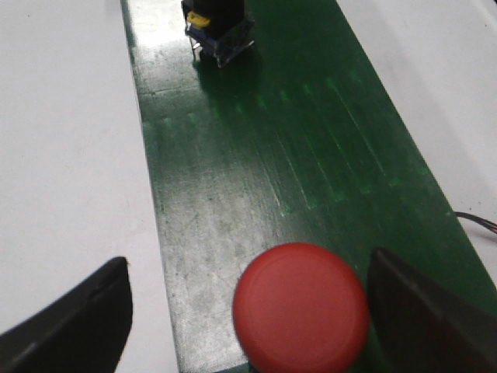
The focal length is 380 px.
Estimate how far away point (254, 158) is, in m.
0.214
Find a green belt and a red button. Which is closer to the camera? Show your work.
Green belt: at (256, 155), depth: about 21.4 cm
Red button: at (301, 307), depth: about 10.8 cm
Comparison: 10.8 < 21.4
Answer: red button
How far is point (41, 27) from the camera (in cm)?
37.7
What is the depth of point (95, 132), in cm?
31.6
